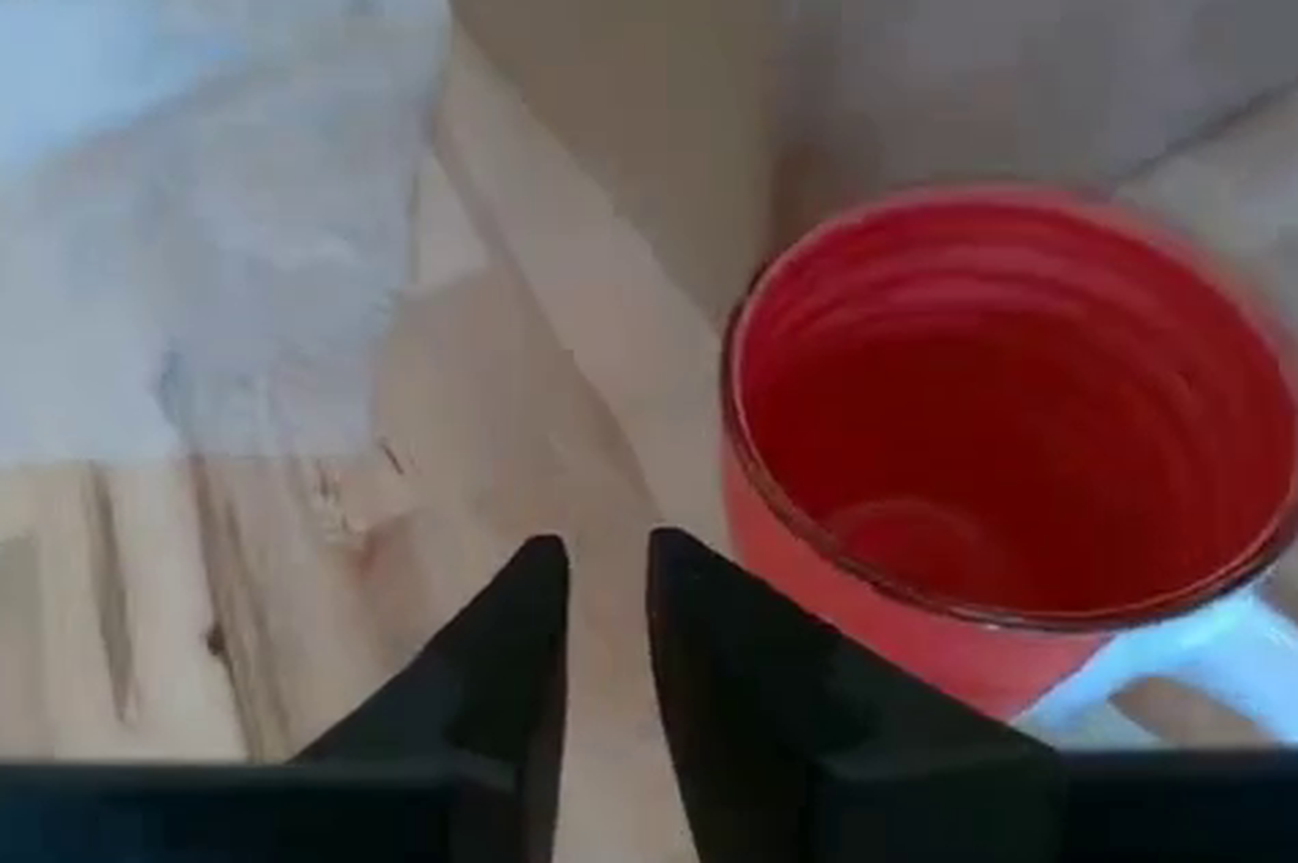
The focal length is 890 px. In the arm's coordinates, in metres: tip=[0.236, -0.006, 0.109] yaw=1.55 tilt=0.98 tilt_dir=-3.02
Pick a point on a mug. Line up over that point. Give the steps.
Mug: pixel (1023, 421)
Where the gripper would land: (683, 795)
Error right in the picture ≈ 0.082 m
Error up in the picture ≈ 0.064 m
Picture right, in the arm's axes = (cos(yaw), sin(yaw)) = (cos(1.55), sin(1.55)) = (0.021, 1.000)
Picture up, in the arm's axes = (-sin(yaw), cos(yaw)) = (-1.000, 0.021)
Move = error right * picture right + error up * picture up = 0.082 * (0.021, 1.000) + 0.064 * (-1.000, 0.021) = (-0.062, 0.083) m
Goal = tip + move = (0.236, -0.006) + (-0.062, 0.083) = (0.174, 0.077) m
Distance to move = sqrt((-0.062)^2 + 0.083^2) = 0.104 m
Lined up before the move (within 0.02 m)? 0.104 >= 0.02, so no
